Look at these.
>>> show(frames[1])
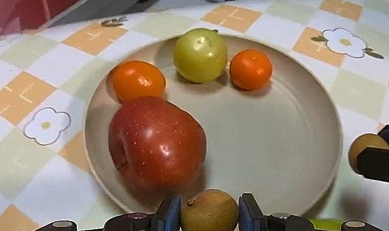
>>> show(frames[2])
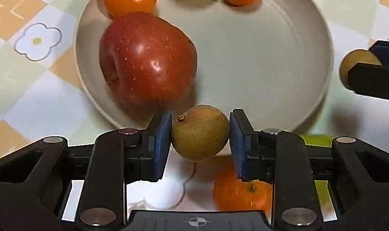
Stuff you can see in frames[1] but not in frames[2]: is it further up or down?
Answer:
up
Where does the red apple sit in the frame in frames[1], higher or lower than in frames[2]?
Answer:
lower
